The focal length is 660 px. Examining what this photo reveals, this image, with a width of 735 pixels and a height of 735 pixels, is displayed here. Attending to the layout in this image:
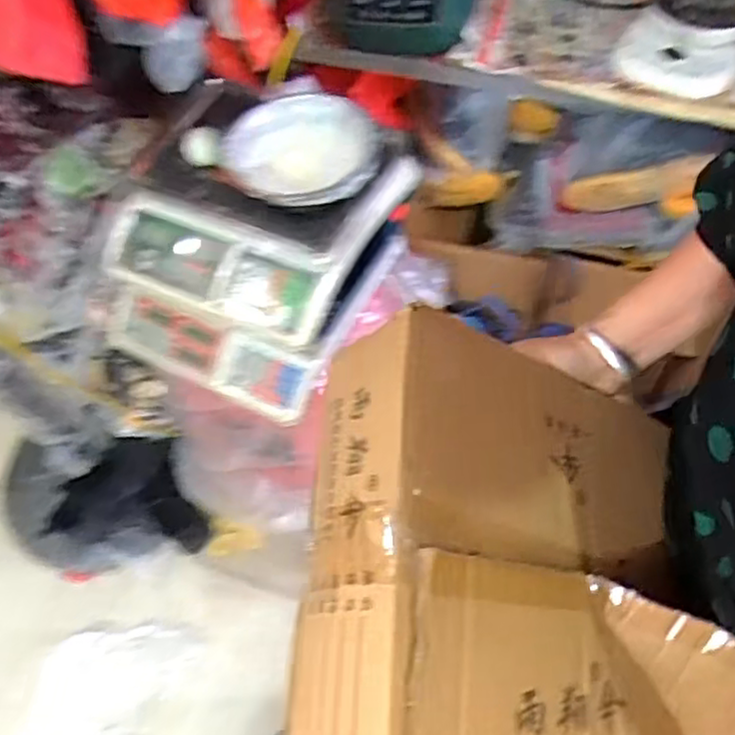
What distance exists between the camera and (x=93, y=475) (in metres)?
1.337

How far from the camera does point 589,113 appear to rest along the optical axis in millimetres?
1057

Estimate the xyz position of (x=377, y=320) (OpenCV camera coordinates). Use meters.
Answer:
(0.018, -0.075, 1.040)

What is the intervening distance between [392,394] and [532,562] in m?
0.131

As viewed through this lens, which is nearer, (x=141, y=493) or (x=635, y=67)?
(x=635, y=67)

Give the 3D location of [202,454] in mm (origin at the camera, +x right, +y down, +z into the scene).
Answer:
(-280, 148, 1154)

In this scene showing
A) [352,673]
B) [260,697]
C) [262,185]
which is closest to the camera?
[352,673]

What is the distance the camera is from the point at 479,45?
95.0 cm

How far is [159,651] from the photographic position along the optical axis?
1286 mm

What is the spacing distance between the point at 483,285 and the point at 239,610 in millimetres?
784

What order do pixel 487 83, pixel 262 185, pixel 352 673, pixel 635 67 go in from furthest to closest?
pixel 487 83, pixel 635 67, pixel 262 185, pixel 352 673

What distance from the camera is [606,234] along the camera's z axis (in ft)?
3.693

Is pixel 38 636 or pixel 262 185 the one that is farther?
pixel 38 636

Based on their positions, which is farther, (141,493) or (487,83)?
(141,493)

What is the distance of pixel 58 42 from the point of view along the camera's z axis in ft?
2.541

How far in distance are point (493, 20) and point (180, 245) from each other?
22.92 inches

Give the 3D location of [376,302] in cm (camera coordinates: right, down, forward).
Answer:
(1.7, -10.4, 105.0)

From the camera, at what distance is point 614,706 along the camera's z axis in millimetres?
407

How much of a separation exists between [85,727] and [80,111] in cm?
114.0

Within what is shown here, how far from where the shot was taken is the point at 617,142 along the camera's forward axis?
3.351 feet

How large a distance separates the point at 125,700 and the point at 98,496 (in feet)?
1.235

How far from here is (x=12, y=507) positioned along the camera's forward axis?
53.49 inches

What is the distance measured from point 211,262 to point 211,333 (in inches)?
4.22
